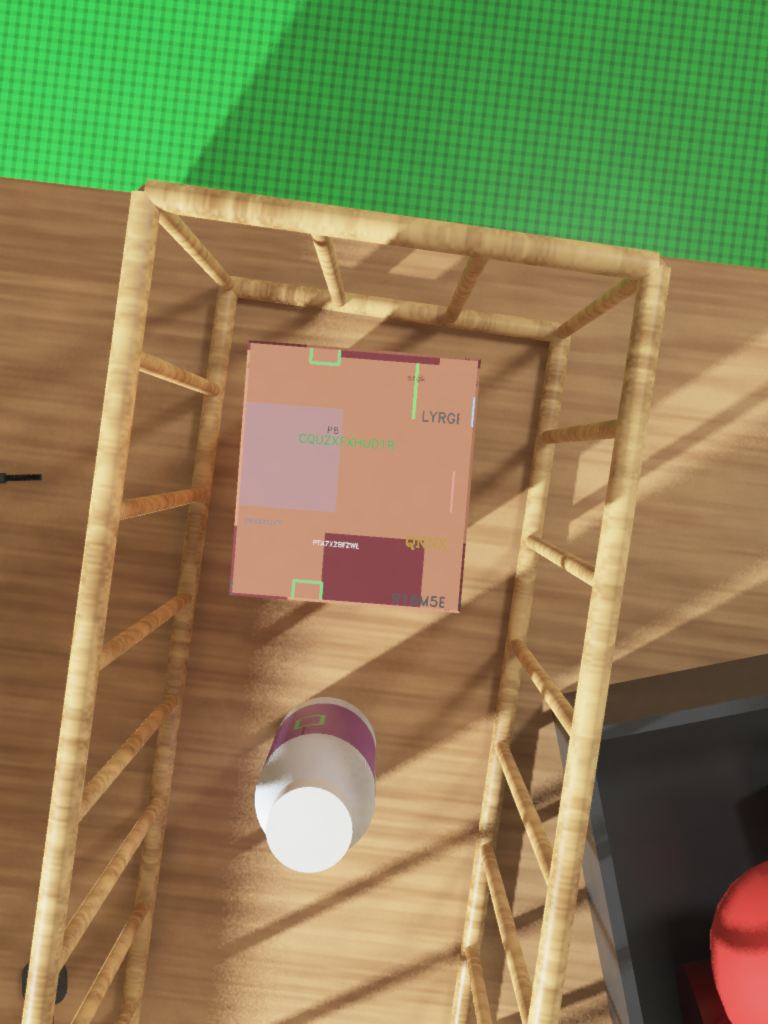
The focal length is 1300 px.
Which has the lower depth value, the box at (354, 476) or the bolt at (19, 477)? the box
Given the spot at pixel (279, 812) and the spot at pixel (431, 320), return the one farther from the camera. the spot at pixel (431, 320)
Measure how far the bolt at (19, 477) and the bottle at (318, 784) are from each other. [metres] 0.210 m
